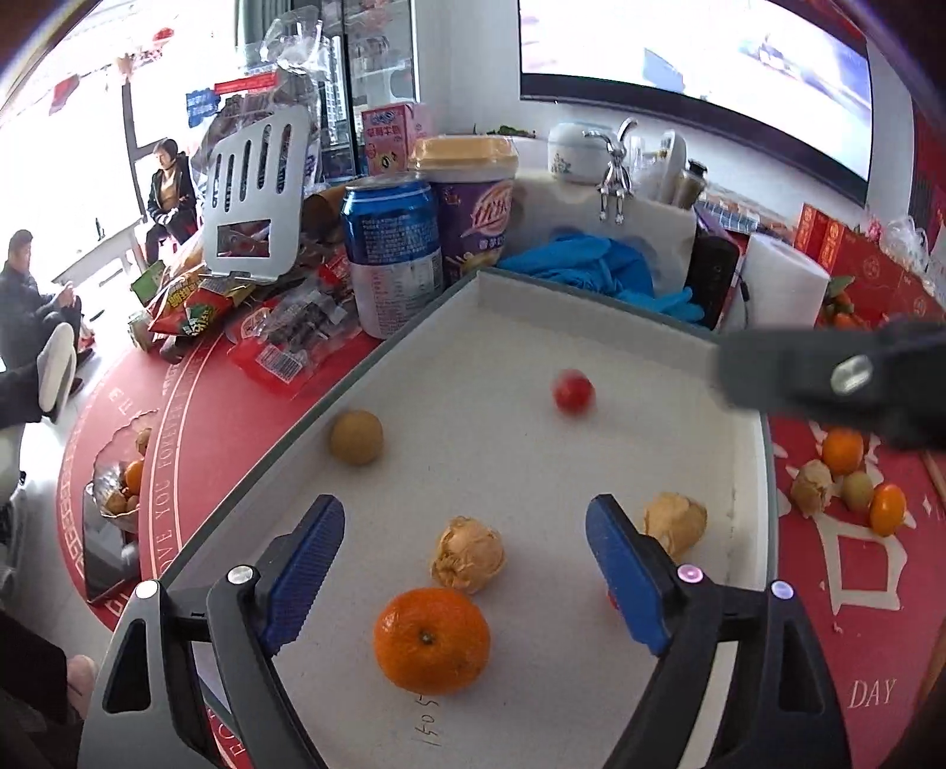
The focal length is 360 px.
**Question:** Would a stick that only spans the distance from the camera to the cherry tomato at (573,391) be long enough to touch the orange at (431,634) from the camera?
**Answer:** Yes

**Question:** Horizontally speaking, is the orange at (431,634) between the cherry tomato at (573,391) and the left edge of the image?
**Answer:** Yes

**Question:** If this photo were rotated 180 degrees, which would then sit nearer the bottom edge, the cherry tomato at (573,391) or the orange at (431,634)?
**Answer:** The cherry tomato

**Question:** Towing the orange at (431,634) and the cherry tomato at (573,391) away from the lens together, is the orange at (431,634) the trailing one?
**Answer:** Yes

